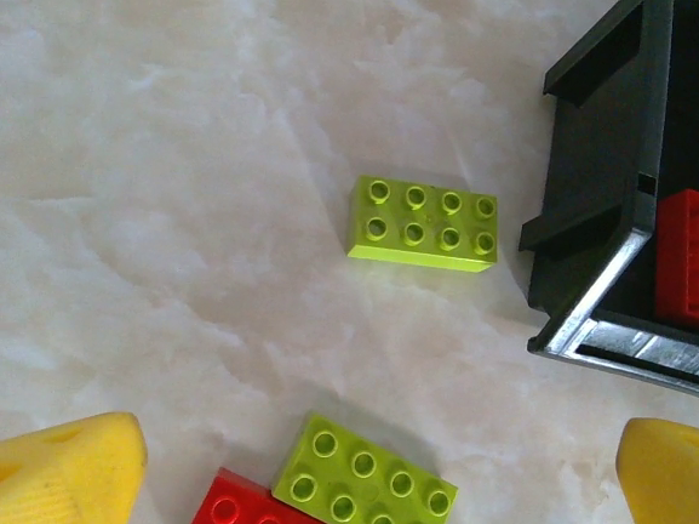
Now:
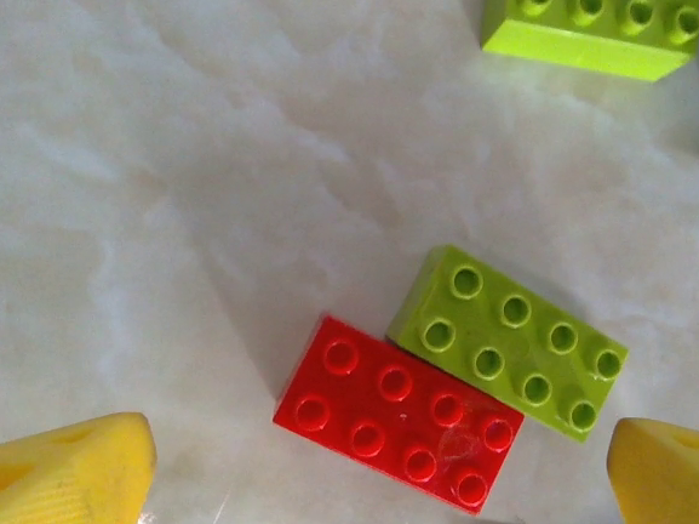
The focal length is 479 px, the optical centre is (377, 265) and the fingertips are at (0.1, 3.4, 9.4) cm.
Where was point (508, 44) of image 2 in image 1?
[364, 254]
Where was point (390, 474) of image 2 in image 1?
out of view
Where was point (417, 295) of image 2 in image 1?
[290, 454]
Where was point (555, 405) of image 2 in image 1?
out of view
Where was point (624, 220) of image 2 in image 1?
[462, 378]
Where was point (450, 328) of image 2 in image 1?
[312, 481]
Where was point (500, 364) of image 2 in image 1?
[353, 508]
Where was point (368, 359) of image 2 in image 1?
[248, 511]
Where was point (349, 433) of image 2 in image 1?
out of view
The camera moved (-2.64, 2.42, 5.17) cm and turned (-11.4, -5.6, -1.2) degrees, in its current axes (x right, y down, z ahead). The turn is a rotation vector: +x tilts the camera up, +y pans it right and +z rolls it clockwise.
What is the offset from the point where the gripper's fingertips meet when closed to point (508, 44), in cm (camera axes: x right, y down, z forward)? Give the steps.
Match in image 1: (364, 254)
Lens distortion: small
Without the rotation = (364, 254) rotated by (11.4, 5.6, 1.2) degrees = (413, 157)
Disparity in y = 157 - 44 = 113 px
Pixels from centre = 157 - 265 = -108 px
Depth = (focal length * move down - pixels from centre * move ahead) / disparity = (479 * 2.42 - (-108) * 5.17) / 113 = (1159.18 - (-558.36)) / 113 = 1717.54 / 113 = 15.2 cm
Right of the camera = (x - centre x) * depth / focal length = (508 - 377) * 15.2 / 479 = 4.2 cm
Down from the camera = (y - centre y) * depth / focal length = (44 - 265) * 15.2 / 479 = -7.0 cm
From the fingertips = (right, down, depth) - fingertips = (4.2, -7.0, 15.2) - (0.1, 3.4, 9.4) = (4.1, -10.4, 5.8) cm
If I closed now, would that point be between the fingertips? no
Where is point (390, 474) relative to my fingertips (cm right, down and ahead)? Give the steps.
Match in image 1: out of view, so can't triangulate
Estimated depth: about 12.6 cm
Right of the camera = (x - centre x) * depth / focal length = (390 - 377) * 12.6 / 479 = 0.3 cm
Down from the camera = (y - centre y) * depth / focal length = (474 - 265) * 12.6 / 479 = 5.5 cm
From the fingertips = (right, down, depth) - fingertips = (0.3, 5.5, 12.6) - (0.1, 3.4, 9.4) = (0.2, 2.1, 3.2) cm
If I closed now, would that point be between the fingertips? no
